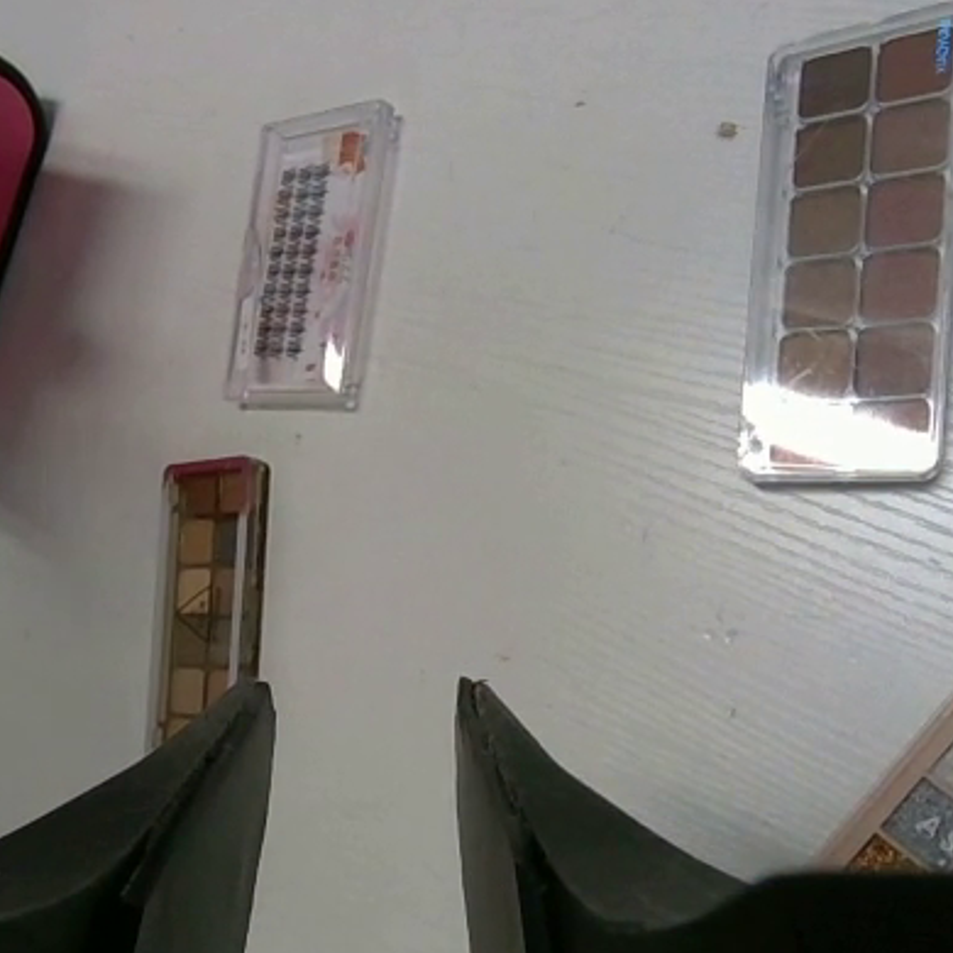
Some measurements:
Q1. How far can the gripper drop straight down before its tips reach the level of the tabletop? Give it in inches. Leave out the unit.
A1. 6.6

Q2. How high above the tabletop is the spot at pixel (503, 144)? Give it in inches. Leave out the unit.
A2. 0.0

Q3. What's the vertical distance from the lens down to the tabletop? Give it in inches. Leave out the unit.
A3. 11.3

